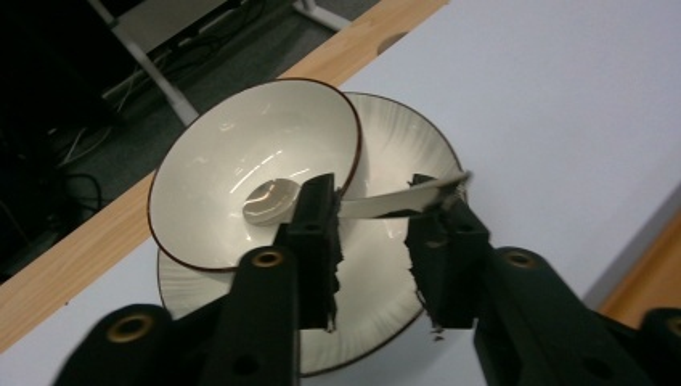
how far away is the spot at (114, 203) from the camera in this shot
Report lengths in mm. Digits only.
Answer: 330
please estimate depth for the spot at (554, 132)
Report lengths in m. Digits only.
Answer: 0.22
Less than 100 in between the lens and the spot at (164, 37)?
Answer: Yep
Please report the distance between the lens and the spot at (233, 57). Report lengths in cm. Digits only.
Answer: 168
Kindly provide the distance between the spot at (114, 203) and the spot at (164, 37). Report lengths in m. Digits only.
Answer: 1.34
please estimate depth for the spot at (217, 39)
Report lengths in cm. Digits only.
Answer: 183
